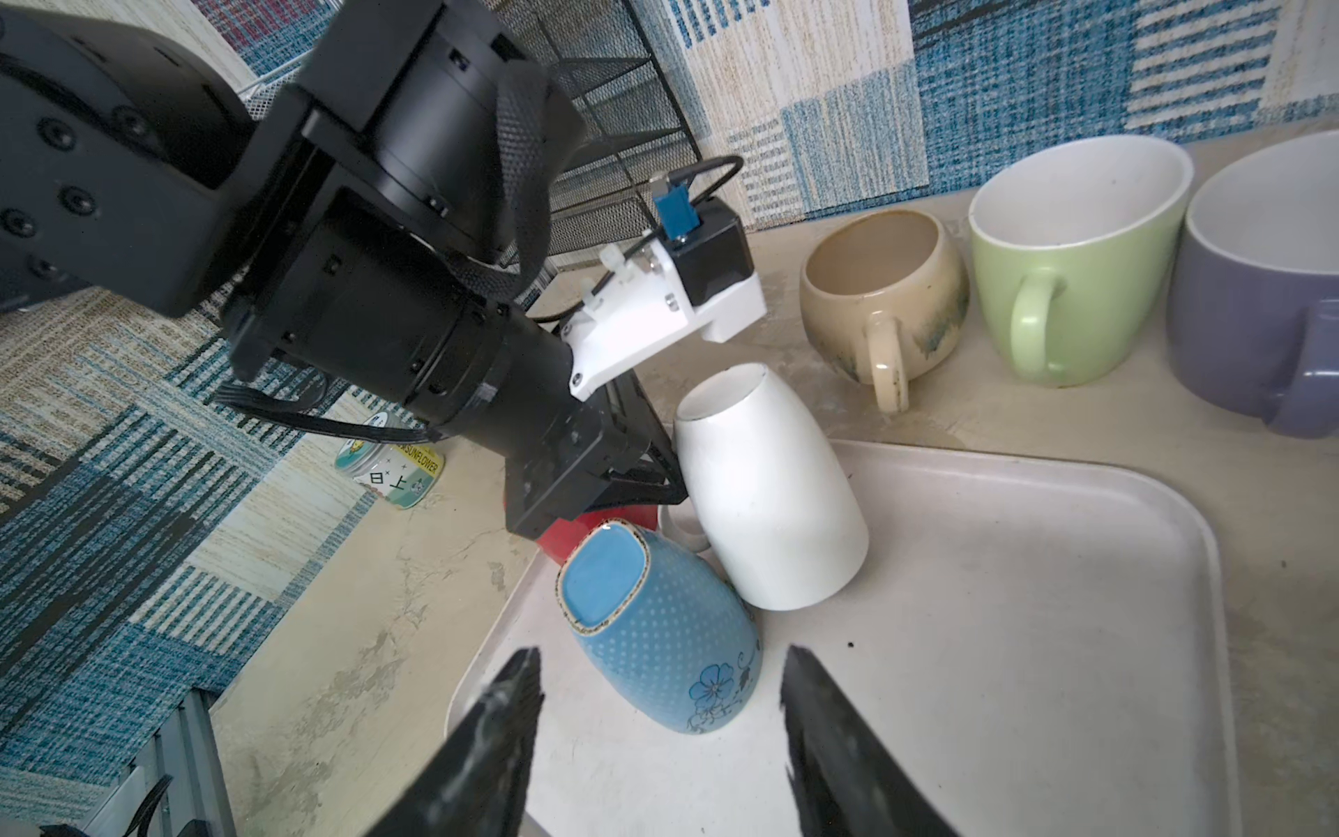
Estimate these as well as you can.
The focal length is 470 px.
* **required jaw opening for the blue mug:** 2.7 inches
